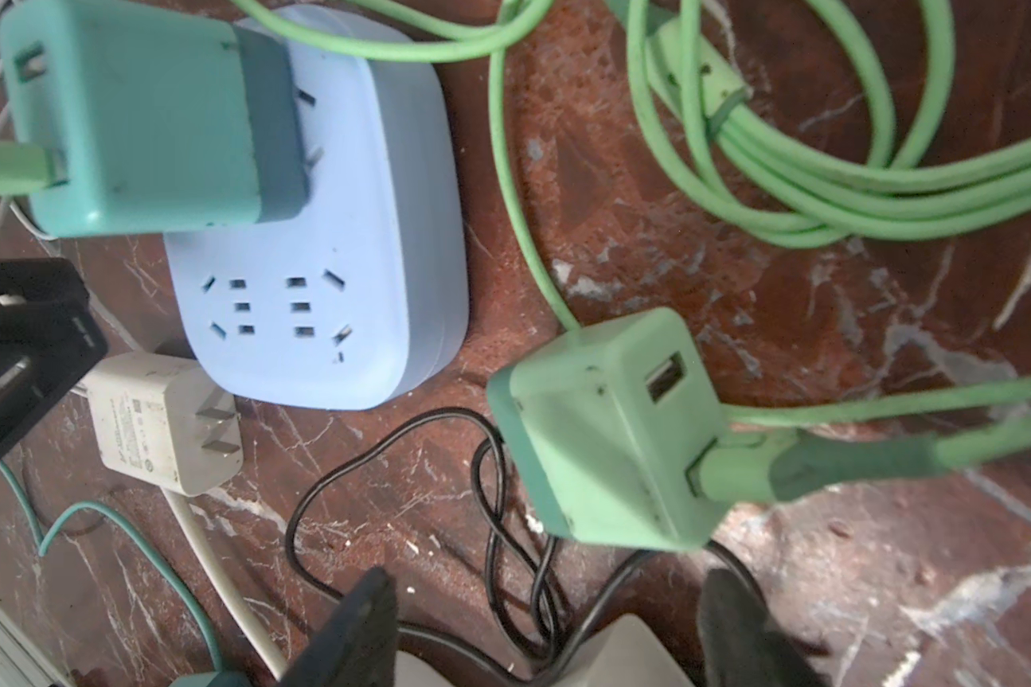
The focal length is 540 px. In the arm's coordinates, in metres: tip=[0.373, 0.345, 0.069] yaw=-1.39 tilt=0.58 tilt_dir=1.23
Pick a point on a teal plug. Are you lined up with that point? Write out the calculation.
Teal plug: at (150, 94)
Where the gripper would land: (591, 518)
Gap right in the image ≈ -0.077 m
Gap up in the image ≈ 0.081 m
Image right, in the arm's axes = (cos(yaw), sin(yaw)) = (cos(-1.39), sin(-1.39)) = (0.180, -0.984)
Image up, in the arm's axes = (-sin(yaw), cos(yaw)) = (0.984, 0.180)
Move = gap right × image right + gap up × image up = -0.077 × (0.180, -0.984) + 0.081 × (0.984, 0.180) = (0.066, 0.090) m
New position = tip + move = (0.373, 0.345) + (0.066, 0.090) = (0.439, 0.435) m
Length of the move = √(0.066² + 0.090²) = 0.112 m
Lined up (within 0.02 m)? 0.112 ≥ 0.02, so no
